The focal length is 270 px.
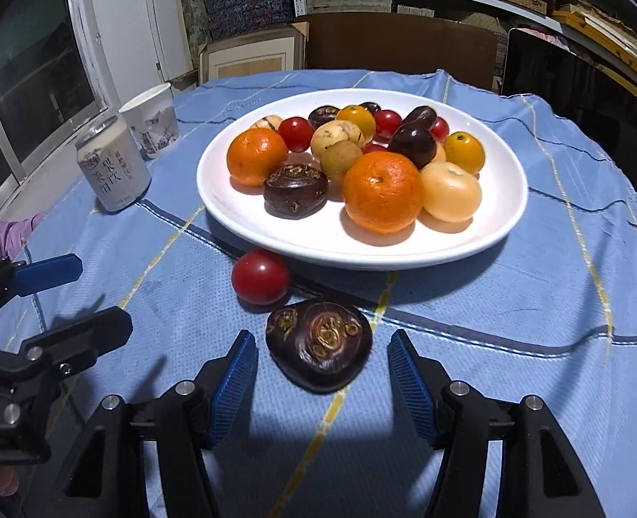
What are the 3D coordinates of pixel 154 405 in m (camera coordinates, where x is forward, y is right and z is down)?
(0.063, -0.050, 0.044)

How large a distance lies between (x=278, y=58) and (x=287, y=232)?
1260 mm

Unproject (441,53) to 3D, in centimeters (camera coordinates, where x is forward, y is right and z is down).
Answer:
(79.8, 49.8, -85.1)

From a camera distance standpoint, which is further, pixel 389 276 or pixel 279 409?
pixel 389 276

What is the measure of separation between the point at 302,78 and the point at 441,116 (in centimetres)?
32.0

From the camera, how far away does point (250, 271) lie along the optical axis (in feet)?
0.432

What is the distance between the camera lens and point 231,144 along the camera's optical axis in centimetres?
18.3

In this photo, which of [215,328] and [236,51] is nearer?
[215,328]

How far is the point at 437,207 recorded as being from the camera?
0.485ft

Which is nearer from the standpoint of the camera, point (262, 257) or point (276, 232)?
point (262, 257)

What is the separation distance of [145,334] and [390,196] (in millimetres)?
165

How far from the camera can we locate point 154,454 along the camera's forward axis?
0.095 m

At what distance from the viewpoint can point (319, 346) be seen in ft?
0.360

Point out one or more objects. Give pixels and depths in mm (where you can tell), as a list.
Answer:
- dark brown water chestnut (319, 345)
- white plate (506, 212): 139 mm
- red cherry tomato (261, 276): 130 mm

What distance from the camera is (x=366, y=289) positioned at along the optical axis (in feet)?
0.486

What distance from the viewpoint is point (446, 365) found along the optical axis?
0.383 ft

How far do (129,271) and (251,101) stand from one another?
0.337 m

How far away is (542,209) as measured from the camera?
17.8cm
